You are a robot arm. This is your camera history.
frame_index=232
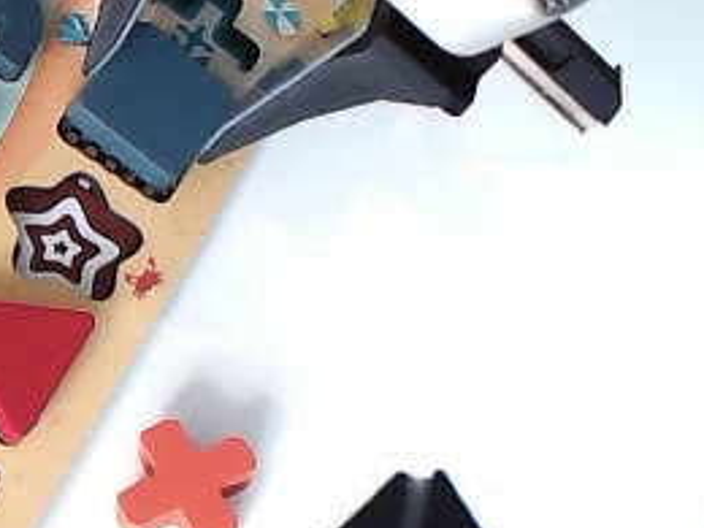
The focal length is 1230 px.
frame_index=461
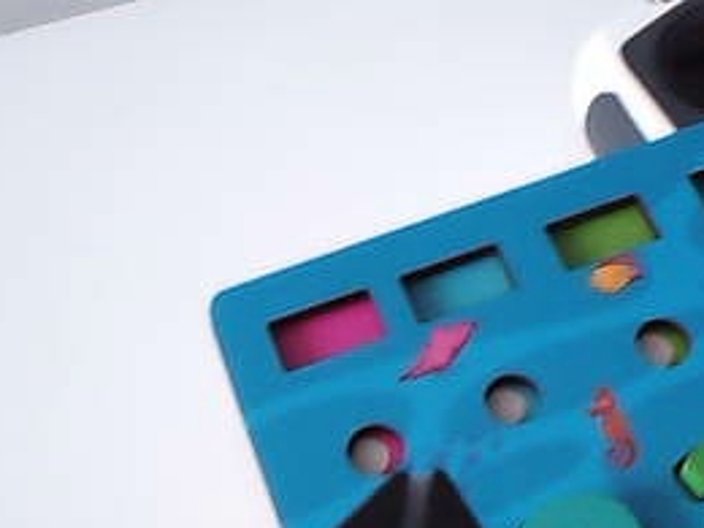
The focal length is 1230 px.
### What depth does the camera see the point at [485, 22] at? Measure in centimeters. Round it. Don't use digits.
Fifty-two centimetres

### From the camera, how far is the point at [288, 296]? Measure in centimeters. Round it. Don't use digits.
Thirty-two centimetres

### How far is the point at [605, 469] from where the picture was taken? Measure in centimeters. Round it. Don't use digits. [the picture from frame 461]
Twenty-nine centimetres

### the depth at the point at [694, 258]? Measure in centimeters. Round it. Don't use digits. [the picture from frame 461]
Thirty-two centimetres

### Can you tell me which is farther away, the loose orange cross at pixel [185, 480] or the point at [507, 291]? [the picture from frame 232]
The point at [507, 291]

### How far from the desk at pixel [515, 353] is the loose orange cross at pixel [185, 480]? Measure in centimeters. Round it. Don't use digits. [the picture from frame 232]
Twelve centimetres

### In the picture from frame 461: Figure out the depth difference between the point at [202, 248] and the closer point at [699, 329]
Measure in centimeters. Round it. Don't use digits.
Fourteen centimetres

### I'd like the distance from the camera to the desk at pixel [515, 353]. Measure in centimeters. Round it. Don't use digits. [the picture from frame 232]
Forty-one centimetres

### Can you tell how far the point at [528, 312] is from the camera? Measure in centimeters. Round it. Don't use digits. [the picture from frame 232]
Forty-two centimetres

